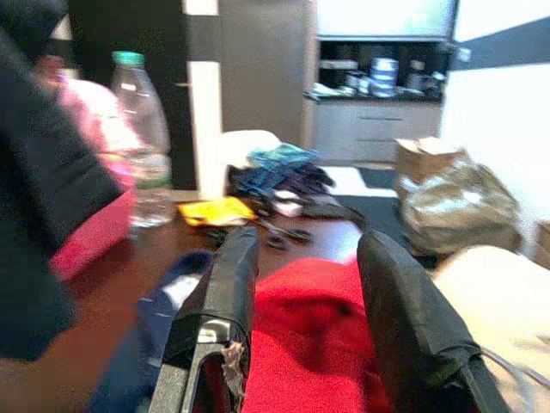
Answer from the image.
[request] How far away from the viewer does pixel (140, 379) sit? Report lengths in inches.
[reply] 10.4 in or so.
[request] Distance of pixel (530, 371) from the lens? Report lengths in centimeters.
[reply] Roughly 32.7 cm from the viewpoint.
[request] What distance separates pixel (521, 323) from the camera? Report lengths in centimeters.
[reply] Maybe 38.2 cm.
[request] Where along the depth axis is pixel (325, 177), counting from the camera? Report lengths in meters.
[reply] Pixel (325, 177) sits about 1.215 m away.
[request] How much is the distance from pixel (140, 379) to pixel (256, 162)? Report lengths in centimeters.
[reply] 107.3 cm
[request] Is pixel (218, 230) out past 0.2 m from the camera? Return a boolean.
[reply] True
